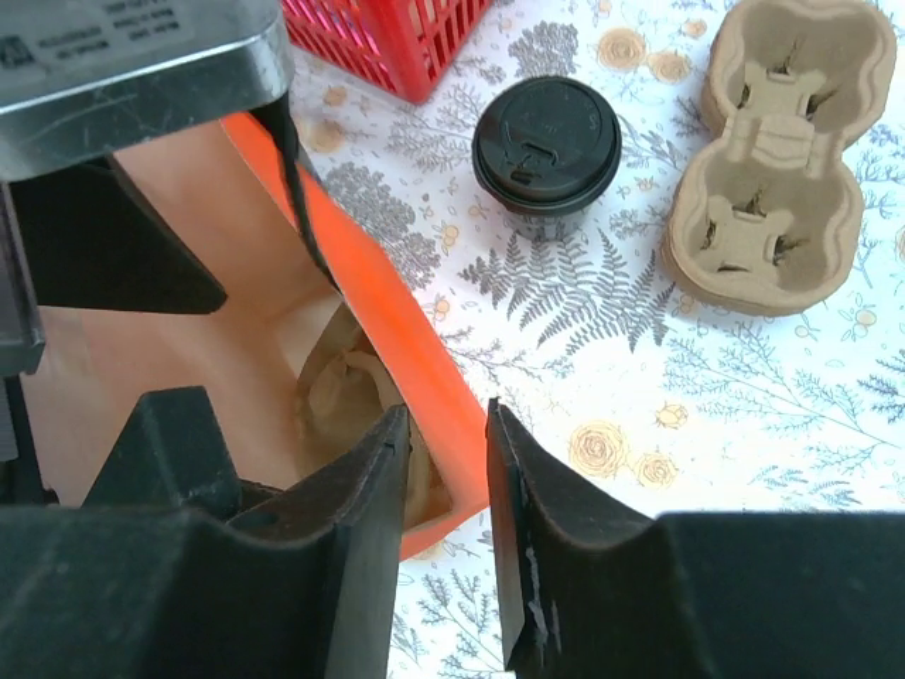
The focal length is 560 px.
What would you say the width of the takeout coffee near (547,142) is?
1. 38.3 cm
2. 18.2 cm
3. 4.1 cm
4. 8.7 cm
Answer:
4
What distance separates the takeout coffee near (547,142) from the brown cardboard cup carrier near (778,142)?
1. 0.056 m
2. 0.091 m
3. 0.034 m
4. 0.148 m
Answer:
4
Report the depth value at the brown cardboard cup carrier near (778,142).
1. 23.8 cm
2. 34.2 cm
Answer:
2
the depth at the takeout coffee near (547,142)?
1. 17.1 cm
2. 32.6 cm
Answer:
2
